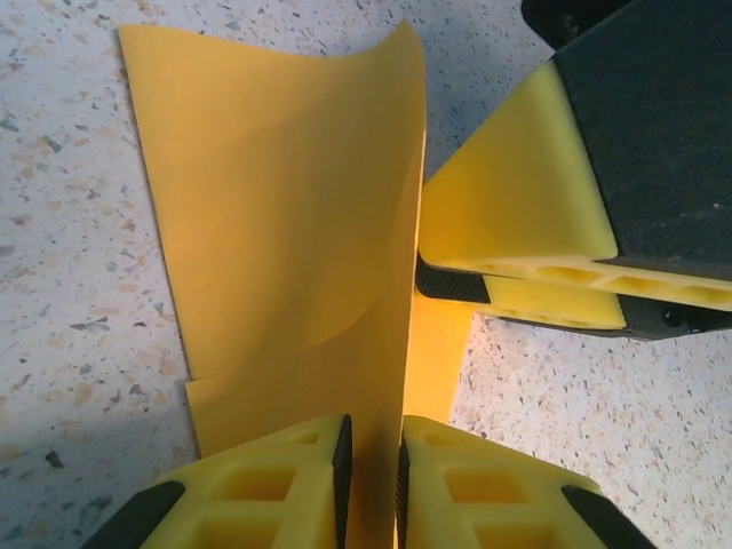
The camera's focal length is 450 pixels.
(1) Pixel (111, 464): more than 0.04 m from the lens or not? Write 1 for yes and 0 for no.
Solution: 1
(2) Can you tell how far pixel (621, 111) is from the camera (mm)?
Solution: Roughly 67 mm
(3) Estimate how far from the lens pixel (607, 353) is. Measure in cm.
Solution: Roughly 18.4 cm
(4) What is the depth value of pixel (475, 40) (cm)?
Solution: Roughly 21.8 cm
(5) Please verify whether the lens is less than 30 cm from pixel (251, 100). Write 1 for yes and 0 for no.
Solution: 1
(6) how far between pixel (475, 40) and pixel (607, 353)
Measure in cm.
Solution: Roughly 15.9 cm
